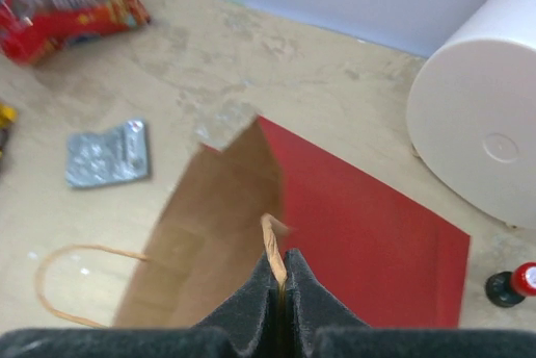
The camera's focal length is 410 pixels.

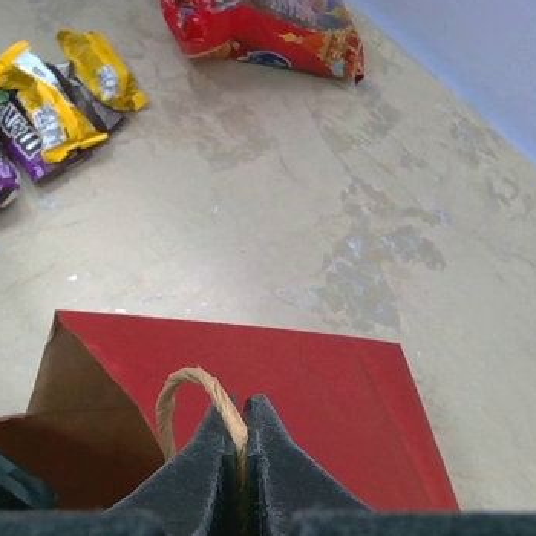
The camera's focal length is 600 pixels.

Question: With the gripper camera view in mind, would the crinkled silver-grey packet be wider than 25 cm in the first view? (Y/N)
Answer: N

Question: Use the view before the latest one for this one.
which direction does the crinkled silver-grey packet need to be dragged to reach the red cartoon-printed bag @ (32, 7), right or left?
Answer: left

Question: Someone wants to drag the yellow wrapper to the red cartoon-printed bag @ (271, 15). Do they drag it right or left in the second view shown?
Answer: right

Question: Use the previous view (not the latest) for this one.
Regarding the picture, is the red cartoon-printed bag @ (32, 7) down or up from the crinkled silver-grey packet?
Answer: up

